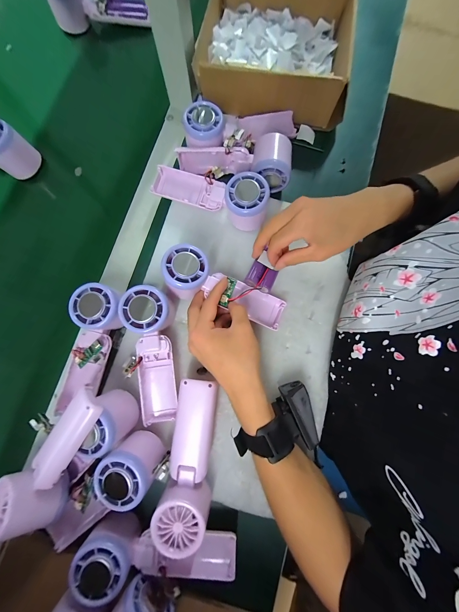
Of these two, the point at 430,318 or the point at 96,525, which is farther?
the point at 96,525

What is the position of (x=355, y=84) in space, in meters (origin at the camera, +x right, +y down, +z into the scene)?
(0.205, -0.362, 0.386)

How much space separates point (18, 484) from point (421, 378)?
395mm

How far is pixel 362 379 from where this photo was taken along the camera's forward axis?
0.246m

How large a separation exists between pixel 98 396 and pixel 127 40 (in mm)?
616

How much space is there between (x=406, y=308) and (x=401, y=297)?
0.037ft

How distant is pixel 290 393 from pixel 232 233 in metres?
0.226

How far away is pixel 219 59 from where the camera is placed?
1.191 feet

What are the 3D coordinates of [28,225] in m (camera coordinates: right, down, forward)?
(-0.583, -0.235, 0.687)

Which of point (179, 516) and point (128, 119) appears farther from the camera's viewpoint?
point (128, 119)

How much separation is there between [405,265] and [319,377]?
16.4cm

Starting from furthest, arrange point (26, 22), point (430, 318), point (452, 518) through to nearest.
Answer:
point (26, 22) > point (430, 318) > point (452, 518)

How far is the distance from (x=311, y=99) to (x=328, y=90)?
0.023m

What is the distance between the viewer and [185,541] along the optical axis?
233 millimetres

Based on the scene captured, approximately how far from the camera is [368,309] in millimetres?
251

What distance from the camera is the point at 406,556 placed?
18.6cm

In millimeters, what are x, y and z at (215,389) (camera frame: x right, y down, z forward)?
(-16, 95, 269)

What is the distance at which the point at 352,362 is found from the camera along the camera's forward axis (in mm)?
262

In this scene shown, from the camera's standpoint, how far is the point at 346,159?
0.371m

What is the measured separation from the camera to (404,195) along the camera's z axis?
0.847ft

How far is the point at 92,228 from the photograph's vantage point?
77.7 cm

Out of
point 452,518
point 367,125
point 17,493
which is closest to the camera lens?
point 452,518
